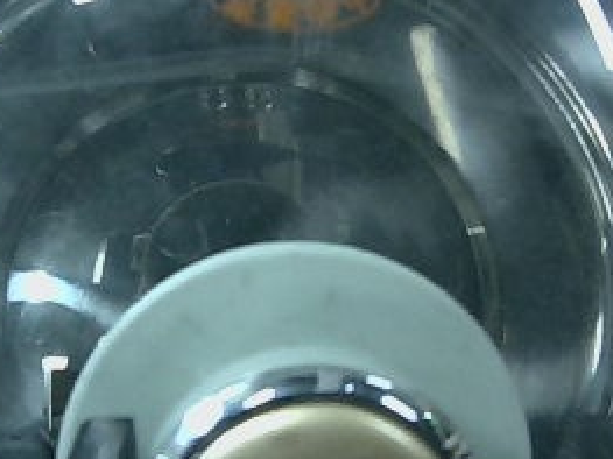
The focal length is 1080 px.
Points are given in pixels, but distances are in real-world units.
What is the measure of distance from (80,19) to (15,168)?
0.029 m

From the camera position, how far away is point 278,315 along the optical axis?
142 millimetres

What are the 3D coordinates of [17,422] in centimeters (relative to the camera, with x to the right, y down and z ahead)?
(-5.1, 3.4, 19.0)

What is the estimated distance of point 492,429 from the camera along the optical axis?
149mm

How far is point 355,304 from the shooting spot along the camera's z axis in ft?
0.474

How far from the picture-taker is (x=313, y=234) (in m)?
0.193

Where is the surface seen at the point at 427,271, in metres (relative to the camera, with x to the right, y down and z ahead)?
(0.022, 0.008, 0.198)

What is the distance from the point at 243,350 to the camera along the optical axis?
0.463 ft

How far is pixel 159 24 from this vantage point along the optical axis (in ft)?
0.614

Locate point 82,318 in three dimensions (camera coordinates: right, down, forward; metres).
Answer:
(-0.039, 0.016, 0.189)

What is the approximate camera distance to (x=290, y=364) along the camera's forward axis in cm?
13.6

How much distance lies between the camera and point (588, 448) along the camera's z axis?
0.142 meters

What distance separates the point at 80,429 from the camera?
143mm
